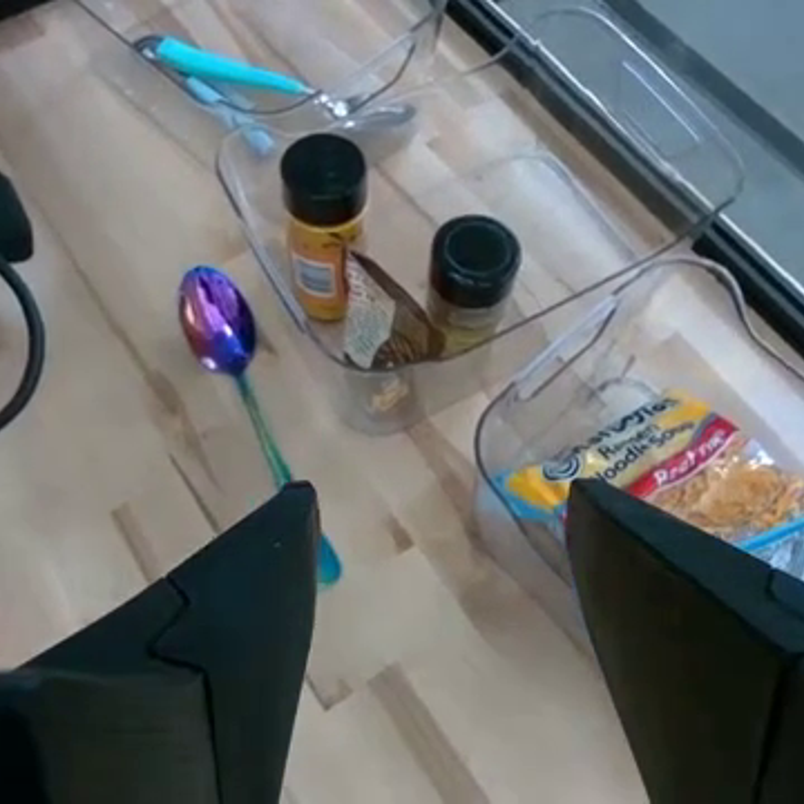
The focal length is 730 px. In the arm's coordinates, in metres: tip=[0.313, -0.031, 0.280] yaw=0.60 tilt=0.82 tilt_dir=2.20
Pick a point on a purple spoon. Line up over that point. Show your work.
Purple spoon: pixel (222, 324)
Spot straight below the gripper: (429, 685)
Error right in the image: about -0.119 m
Error up in the image: about 0.195 m
Image right, in the arm's axes = (cos(yaw), sin(yaw)) = (cos(0.60), sin(0.60)) = (0.825, 0.565)
Image up, in the arm's axes = (-sin(yaw), cos(yaw)) = (-0.565, 0.825)
Move = error right * image right + error up * image up = -0.119 * (0.825, 0.565) + 0.195 * (-0.565, 0.825) = (-0.208, 0.094) m
Goal = tip + move = (0.313, -0.031) + (-0.208, 0.094) = (0.105, 0.063) m
Distance to move = sqrt((-0.208)^2 + 0.094^2) = 0.228 m
Already lined up (within 0.02 m)? 0.228 >= 0.02, so no
